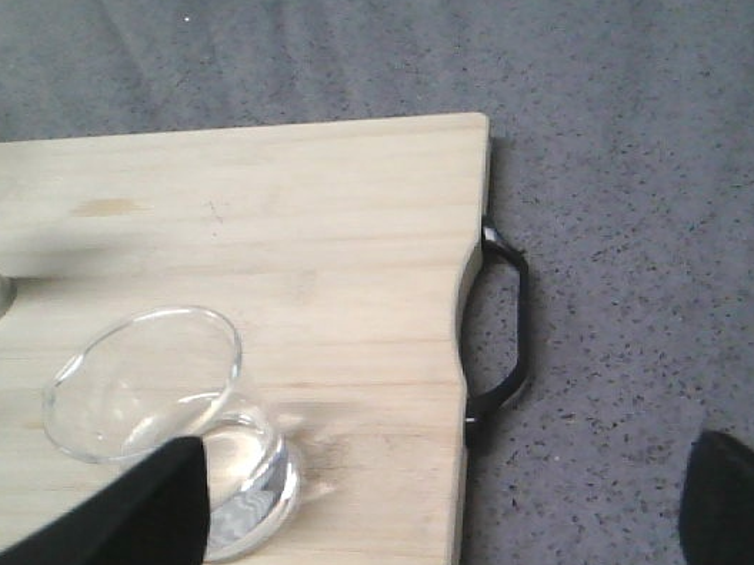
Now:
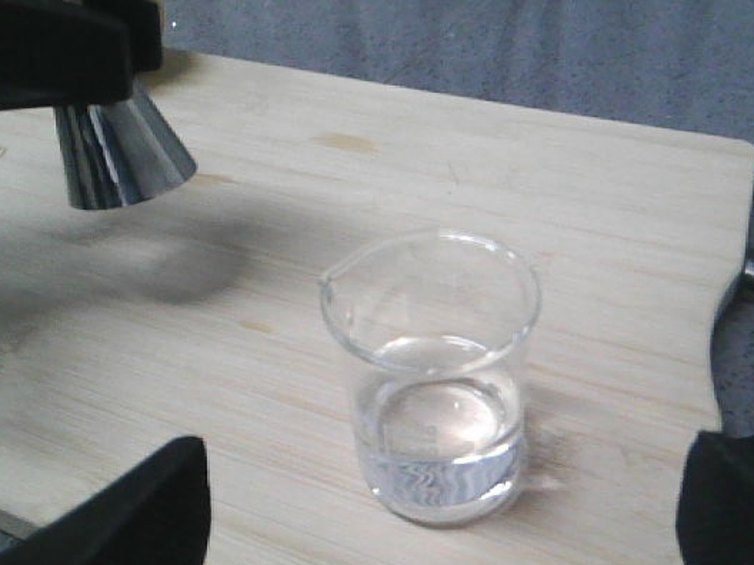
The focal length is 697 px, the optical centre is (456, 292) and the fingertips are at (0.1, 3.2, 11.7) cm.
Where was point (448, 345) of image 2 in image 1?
[185, 406]
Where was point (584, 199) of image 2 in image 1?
[339, 207]
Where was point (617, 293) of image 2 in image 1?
[375, 292]
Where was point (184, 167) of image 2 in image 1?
out of view
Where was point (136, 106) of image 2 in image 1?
out of view
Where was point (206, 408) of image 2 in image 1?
[4, 520]
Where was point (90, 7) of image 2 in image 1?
out of view
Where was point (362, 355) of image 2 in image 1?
[103, 462]
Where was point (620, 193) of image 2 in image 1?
[371, 193]
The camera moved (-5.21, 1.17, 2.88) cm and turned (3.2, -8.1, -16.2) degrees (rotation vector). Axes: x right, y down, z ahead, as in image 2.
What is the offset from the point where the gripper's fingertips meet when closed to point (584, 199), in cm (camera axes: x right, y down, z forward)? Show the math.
In image 1: (339, 207)
Lens distortion: small
Corrected for the turn = (339, 207) rotated by (-3.2, 8.1, 16.2) degrees = (460, 232)
Shift in x = 460 − 584 = -124 px
Pixels from centre = 460 − 456 = 4 px
Depth = (focal length × move right − pixels from centre × move ahead) / shift = (697 × (-5.21) − 4 × 2.88) / (-124) = (-3631.37 − 11.52) / (-124) = -3642.89 / (-124) = 29.4 cm
Right of the camera = (x − centre x) × depth / focal length = (584 − 456) × 29.4 / 697 = 5.4 cm
Down from the camera = (y − centre y) × depth / focal length = (199 − 292) × 29.4 / 697 = -3.9 cm
From the fingertips = (right, down, depth) − fingertips = (5.4, -3.9, 29.4) − (0.1, 3.2, 11.7) = (5.3, -7.1, 17.7) cm
Between the fingers? no
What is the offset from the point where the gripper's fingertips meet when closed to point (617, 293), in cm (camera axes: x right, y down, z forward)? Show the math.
In image 1: (375, 292)
Lens distortion: small
Corrected for the turn = (375, 292) rotated by (-3.2, 8.1, 16.2) degrees = (470, 322)
Shift in x = 470 − 617 = -147 px
Pixels from centre = 470 − 456 = 14 px
Depth = (focal length × move right − pixels from centre × move ahead) / shift = (697 × (-5.21) − 14 × 2.88) / (-147) = (-3631.37 − 40.32) / (-147) = -3671.69 / (-147) = 25.0 cm
Right of the camera = (x − centre x) × depth / focal length = (617 − 456) × 25.0 / 697 = 5.8 cm
Down from the camera = (y − centre y) × depth / focal length = (293 − 292) × 25.0 / 697 = 0.0 cm
From the fingertips = (right, down, depth) − fingertips = (5.8, 0.0, 25.0) − (0.1, 3.2, 11.7) = (5.7, -3.2, 13.3) cm
Between the fingers? no
